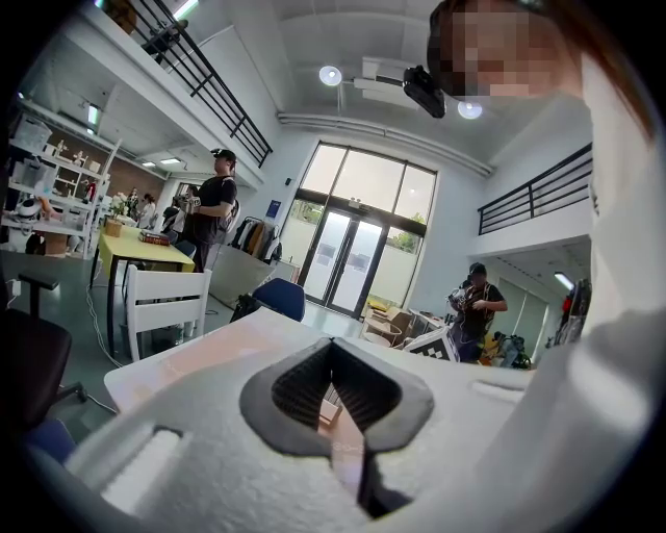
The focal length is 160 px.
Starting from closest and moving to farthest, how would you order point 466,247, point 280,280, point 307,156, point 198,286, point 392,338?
point 198,286 < point 280,280 < point 392,338 < point 466,247 < point 307,156

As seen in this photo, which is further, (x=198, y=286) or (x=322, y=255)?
(x=322, y=255)

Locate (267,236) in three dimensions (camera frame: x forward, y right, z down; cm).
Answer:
(347.8, -149.0, -59.4)

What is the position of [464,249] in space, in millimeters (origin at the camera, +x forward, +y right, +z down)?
(3196, 3250, -321)

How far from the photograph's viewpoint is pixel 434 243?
10.958 ft

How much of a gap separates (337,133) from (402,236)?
136.76 inches

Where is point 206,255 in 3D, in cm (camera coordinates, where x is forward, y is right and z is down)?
(140.3, -132.4, -7.2)

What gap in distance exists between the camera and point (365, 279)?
12.440ft

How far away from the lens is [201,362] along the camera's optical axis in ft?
0.93

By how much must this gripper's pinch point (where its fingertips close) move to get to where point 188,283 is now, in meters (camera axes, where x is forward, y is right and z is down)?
(0.424, -0.621, 0.038)

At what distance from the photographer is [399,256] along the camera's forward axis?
3.73m

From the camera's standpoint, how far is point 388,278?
146.71 inches

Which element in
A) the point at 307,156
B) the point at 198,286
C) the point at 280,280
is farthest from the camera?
the point at 307,156

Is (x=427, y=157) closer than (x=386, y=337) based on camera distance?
No

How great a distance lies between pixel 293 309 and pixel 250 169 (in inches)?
152.59

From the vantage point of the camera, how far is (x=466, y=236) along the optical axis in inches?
125.98

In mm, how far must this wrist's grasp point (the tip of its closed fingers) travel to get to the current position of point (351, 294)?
3815

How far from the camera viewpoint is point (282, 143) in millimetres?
4016

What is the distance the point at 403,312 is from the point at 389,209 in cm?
253.5

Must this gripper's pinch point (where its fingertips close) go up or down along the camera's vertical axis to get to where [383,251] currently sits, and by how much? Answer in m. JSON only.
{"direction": "up", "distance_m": 0.326}

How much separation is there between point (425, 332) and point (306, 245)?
325.4cm

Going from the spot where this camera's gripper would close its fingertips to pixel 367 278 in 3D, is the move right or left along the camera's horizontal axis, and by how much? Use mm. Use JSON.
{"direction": "right", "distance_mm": 863}

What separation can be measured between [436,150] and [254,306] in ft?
16.37

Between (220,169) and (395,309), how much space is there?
3503 millimetres

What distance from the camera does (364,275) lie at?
3807 mm

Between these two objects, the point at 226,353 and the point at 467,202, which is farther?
the point at 467,202

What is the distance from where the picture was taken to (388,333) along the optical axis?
2240 mm
